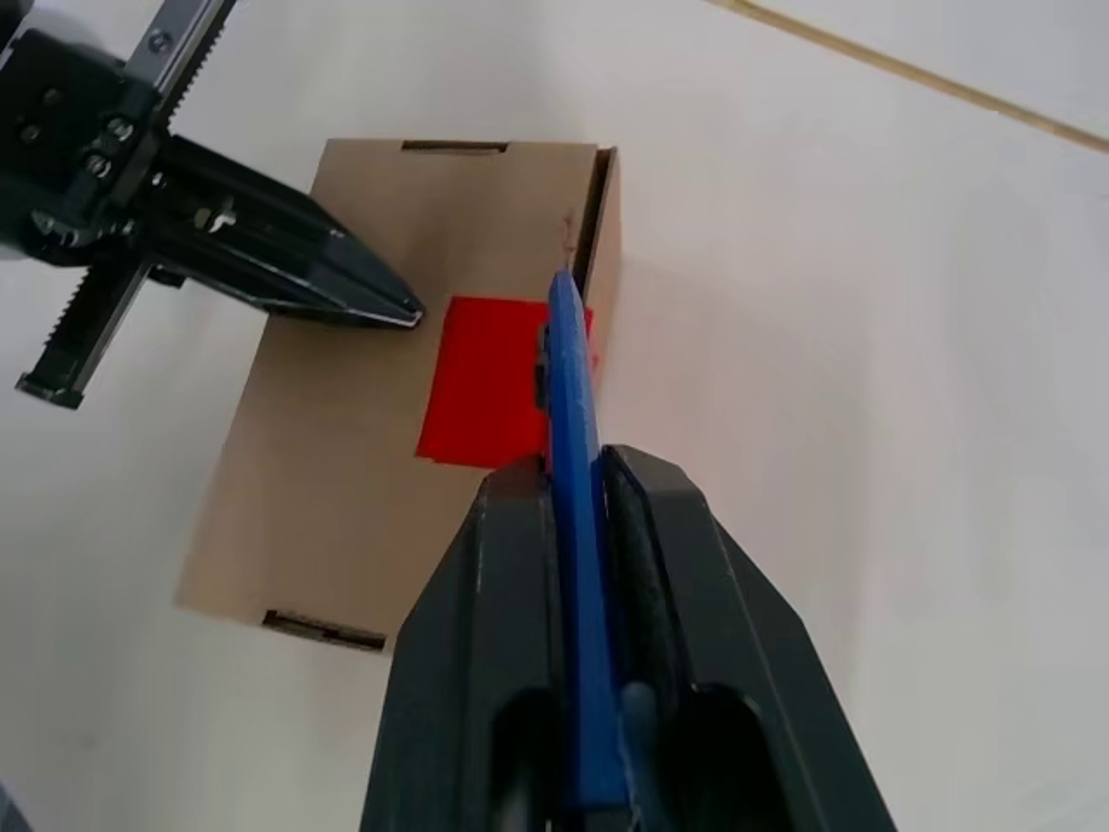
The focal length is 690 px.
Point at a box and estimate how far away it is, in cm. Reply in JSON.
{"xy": [330, 520], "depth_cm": 16.9}
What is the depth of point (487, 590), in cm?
6.5
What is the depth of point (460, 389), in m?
0.17
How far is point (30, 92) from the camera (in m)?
0.15
